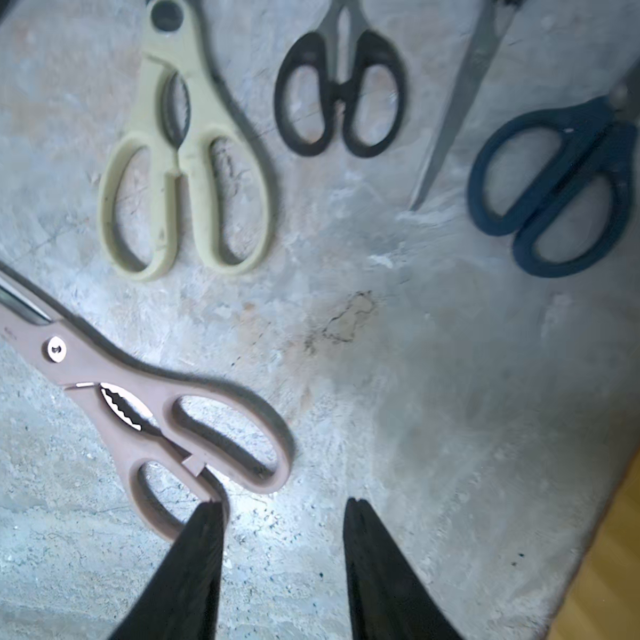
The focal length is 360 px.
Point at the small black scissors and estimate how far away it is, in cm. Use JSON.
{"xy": [316, 49], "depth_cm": 16.6}
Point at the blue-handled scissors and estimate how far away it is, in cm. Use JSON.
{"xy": [596, 127], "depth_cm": 15.8}
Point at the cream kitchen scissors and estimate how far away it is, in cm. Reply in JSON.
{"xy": [173, 41], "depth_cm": 16.7}
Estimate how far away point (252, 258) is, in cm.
17.1
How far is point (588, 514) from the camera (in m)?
0.17
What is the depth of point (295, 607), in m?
0.18
